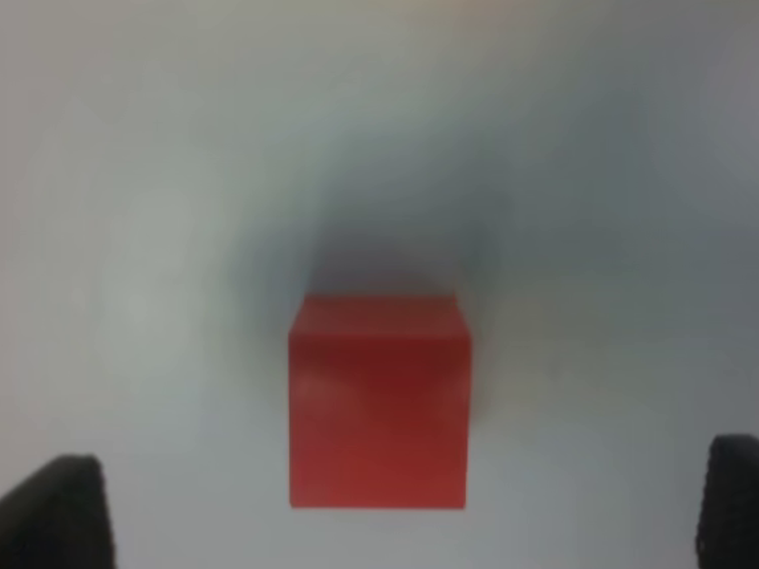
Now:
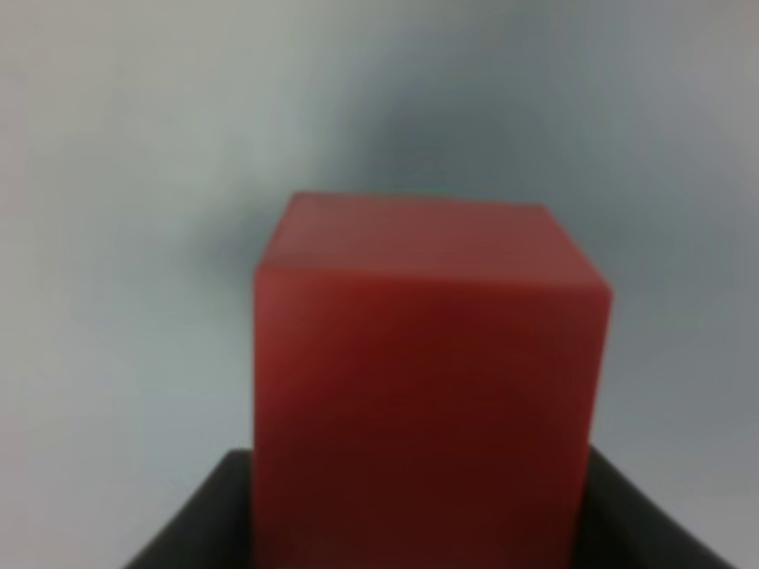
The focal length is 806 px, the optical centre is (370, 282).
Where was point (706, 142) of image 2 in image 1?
[51, 315]
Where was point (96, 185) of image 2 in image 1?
out of view
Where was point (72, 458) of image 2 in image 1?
out of view
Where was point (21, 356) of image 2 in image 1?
out of view
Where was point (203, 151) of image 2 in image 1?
out of view
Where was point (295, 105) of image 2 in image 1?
out of view
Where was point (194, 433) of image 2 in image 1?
out of view
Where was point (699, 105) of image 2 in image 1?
[43, 281]
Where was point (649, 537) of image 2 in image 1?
on the gripper
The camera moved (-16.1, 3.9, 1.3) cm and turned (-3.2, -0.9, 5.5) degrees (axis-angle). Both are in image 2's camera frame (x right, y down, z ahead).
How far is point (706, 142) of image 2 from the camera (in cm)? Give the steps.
Match in image 1: (51, 315)
Lens distortion: small
With the camera's turn undone = (51, 315) rotated by (3.2, 0.9, -5.5) degrees = (69, 300)
Shift in x = 69 - 706 = -637 px
Pixels from centre = 69 - 370 = -301 px
Depth = (focal length · move right - pixels from centre · move ahead) / shift = (806 · (-16.1) - (-301) · 1.3) / (-637) = (-12976.6 - (-391.3)) / (-637) = -12585.3 / (-637) = 19.8 cm
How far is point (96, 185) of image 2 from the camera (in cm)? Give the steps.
Match in image 1: out of view, so can't triangulate
Estimated depth ≈ 20.2 cm
